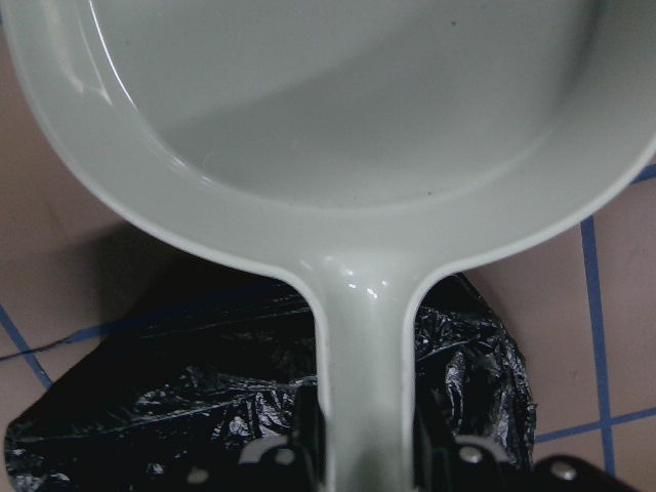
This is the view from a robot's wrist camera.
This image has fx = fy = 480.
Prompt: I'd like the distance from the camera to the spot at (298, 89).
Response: Approx. 8.1 inches.

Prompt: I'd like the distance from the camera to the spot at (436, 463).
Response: Approx. 4.7 inches.

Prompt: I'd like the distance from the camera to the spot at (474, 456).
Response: Approx. 4.4 inches.

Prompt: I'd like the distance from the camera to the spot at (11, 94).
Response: Approx. 13.0 inches.

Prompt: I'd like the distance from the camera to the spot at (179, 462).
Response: Approx. 15.7 inches.

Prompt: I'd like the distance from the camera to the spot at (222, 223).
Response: Approx. 7.0 inches.

